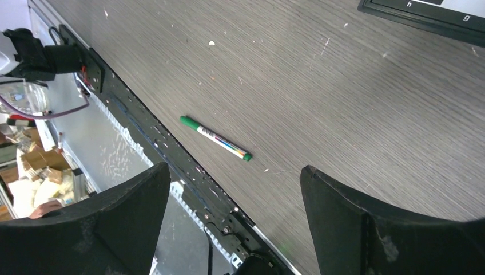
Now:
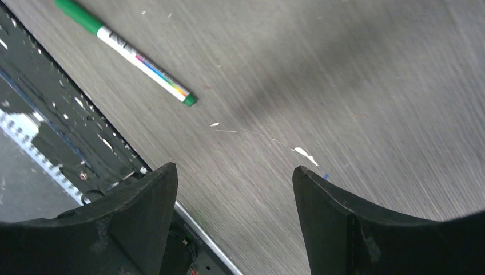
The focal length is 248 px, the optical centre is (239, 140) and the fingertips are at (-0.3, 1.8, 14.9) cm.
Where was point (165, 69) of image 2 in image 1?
[231, 141]
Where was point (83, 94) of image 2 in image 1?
[199, 164]
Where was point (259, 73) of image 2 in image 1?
[279, 130]
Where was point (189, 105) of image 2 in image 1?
[247, 160]
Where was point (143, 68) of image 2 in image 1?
[220, 143]
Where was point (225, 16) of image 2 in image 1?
[252, 103]
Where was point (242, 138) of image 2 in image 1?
[285, 177]
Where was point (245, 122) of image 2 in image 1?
[283, 165]
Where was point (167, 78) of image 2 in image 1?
[232, 146]
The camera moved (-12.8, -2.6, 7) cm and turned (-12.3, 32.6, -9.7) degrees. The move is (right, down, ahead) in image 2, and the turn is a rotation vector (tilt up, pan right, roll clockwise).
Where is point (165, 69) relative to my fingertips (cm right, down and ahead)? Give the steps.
Match in image 1: (231, 141)
Lens distortion: small
With the camera's turn undone = (231, 141) rotated by (12.3, -32.6, 9.7) degrees = (72, 64)
Shift in x = 72 - 165 = -93 px
Pixels from centre = 72 - 239 = -167 px
Depth = (focal length * move right - pixels from centre * move ahead) / shift = (248 * (-12.8) - (-167) * 7) / (-93) = (-3174.4 - (-1169)) / (-93) = -2005.4 / (-93) = 21.6 cm
Right of the camera = (x - centre x) * depth / focal length = (165 - 239) * 21.6 / 248 = -6.4 cm
Down from the camera = (y - centre y) * depth / focal length = (69 - 140) * 21.6 / 248 = -6.2 cm
Offset = (right, down, depth) - fingertips = (-6.4, -6.2, 21.6) - (-0.3, 1.8, 14.9) = (-6.1, -8.0, 6.7) cm
Between the fingers? no
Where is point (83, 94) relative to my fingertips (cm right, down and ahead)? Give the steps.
Match in image 1: (199, 164)
Lens distortion: small
With the camera's turn undone = (199, 164) rotated by (12.3, -32.6, 9.7) degrees = (17, 84)
Shift in x = 17 - 83 = -66 px
Pixels from centre = 17 - 239 = -222 px
Depth = (focal length * move right - pixels from centre * move ahead) / shift = (248 * (-12.8) - (-222) * 7) / (-66) = (-3174.4 - (-1554)) / (-66) = -1620.4 / (-66) = 24.6 cm
Right of the camera ≈ -15.7 cm
Down from the camera ≈ -4.6 cm
Offset = (right, down, depth) - fingertips = (-15.7, -4.6, 24.6) - (-0.3, 1.8, 14.9) = (-15.4, -6.4, 9.7) cm
Between the fingers? no
